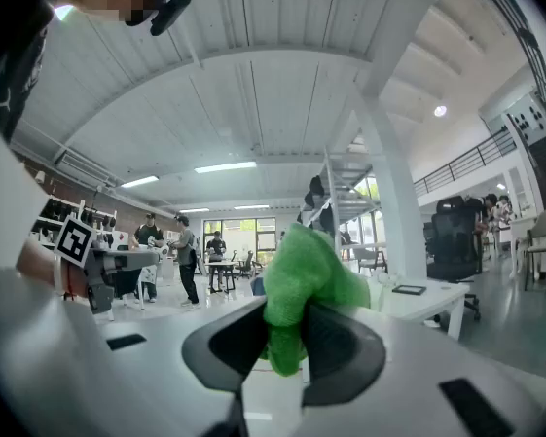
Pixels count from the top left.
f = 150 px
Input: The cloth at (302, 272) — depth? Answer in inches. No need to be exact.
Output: Roughly 3 in from the viewpoint.
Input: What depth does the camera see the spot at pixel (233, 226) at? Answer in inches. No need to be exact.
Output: The camera is 197 in from the spot at pixel (233, 226).
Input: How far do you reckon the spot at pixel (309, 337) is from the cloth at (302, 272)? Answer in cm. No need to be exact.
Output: Roughly 5 cm.
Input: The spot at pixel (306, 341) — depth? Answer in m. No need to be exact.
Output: Roughly 0.08 m.
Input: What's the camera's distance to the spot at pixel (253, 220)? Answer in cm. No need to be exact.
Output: I'd say 502 cm.
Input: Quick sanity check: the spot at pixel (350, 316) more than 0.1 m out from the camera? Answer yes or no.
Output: no
